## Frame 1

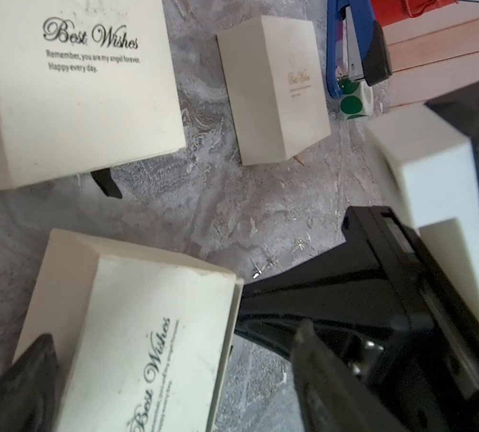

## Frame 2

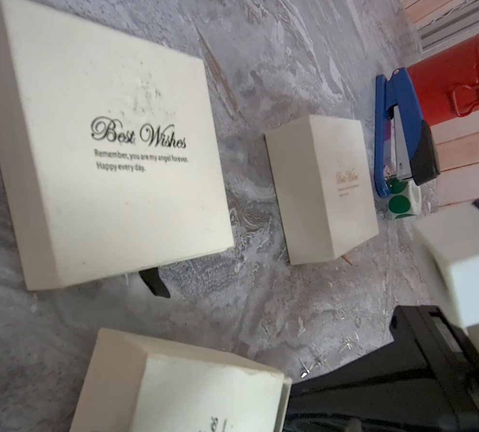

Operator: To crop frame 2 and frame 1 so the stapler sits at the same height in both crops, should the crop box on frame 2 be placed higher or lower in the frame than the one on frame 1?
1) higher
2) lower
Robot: 2) lower
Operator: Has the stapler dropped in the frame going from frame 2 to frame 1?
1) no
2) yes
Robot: 1) no
